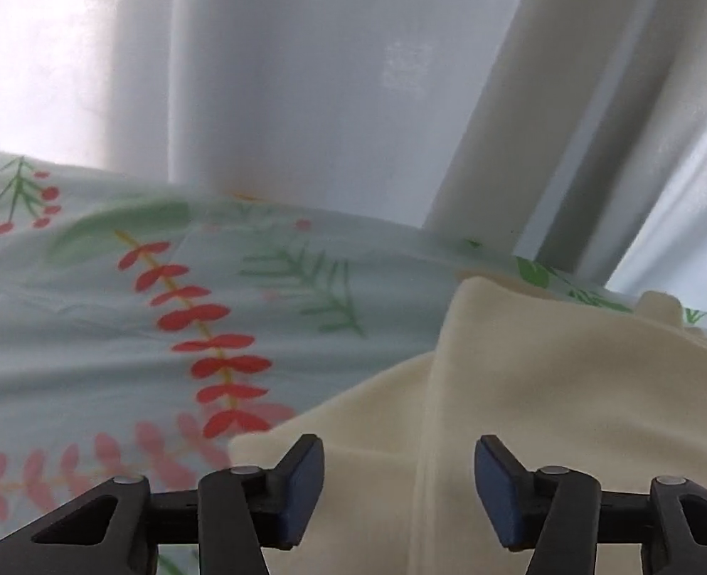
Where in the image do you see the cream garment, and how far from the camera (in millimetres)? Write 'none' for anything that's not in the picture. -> column 642, row 418, 209mm
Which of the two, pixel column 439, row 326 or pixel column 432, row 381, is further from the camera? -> pixel column 439, row 326
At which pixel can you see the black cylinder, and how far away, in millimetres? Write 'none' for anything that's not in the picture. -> none
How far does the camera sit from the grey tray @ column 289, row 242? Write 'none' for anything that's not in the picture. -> none
